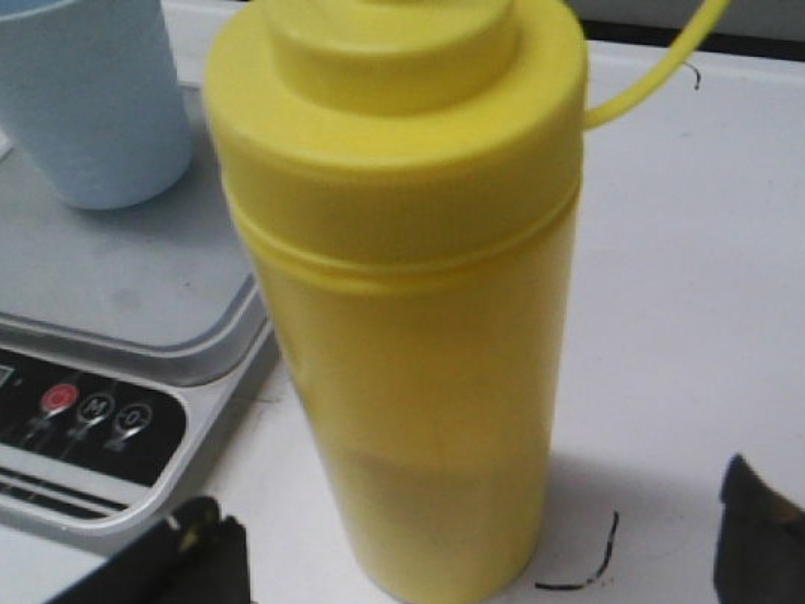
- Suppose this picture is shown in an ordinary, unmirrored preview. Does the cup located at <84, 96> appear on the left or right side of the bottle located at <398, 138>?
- left
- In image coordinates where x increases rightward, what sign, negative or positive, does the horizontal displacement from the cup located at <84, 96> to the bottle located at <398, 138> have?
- positive
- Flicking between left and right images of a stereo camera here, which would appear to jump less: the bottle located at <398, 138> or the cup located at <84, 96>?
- the cup
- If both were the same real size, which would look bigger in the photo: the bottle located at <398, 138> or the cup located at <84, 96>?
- the bottle
